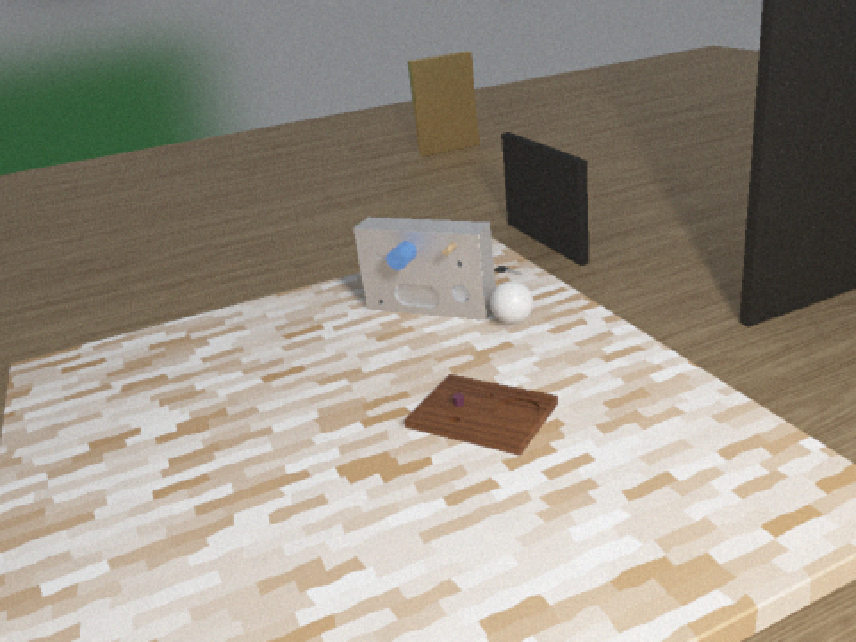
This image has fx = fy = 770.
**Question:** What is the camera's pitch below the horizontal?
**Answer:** Approx. 26°.

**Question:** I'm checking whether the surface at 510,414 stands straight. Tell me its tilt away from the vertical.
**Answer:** Approx. 87°.

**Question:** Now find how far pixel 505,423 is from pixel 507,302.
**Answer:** Approx. 22.9 cm.

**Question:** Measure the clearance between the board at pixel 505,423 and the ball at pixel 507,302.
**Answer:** Approx. 13.5 cm.

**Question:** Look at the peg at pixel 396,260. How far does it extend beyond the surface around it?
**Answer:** Approx. 3.4 cm.

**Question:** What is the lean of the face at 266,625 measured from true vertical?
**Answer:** Approx. 90°.

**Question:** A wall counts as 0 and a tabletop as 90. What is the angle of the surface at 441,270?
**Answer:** Approx. 0°.

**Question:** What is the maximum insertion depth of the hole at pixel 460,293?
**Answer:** Approx. 1.0 cm.

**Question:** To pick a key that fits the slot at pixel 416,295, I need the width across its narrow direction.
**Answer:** Approx. 3.3 cm.

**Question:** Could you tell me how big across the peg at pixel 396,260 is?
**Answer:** Approx. 2.8 cm.

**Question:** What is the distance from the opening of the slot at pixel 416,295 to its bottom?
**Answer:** Approx. 0.6 cm.

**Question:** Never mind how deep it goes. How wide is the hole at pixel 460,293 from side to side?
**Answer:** Approx. 2.6 cm.

